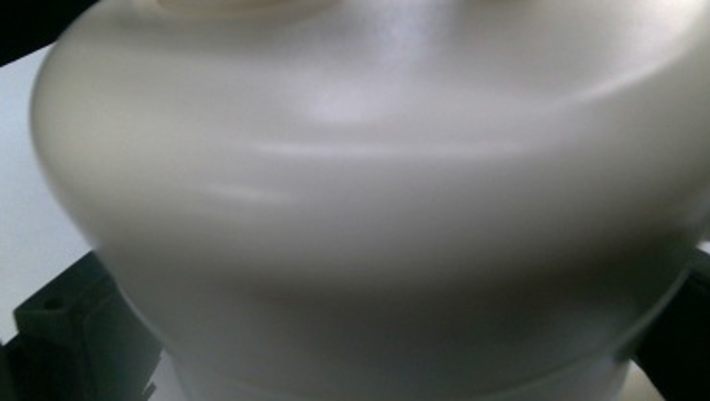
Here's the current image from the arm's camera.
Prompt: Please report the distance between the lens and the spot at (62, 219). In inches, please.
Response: 7.7 inches or so.

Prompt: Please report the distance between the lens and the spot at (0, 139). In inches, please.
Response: 10.1 inches or so.

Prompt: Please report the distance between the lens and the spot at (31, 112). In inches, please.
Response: 10.9 inches or so.

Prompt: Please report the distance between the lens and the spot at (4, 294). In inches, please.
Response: 6.5 inches or so.

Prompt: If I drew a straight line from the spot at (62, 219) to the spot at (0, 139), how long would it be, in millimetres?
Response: Somewhere around 112 millimetres.

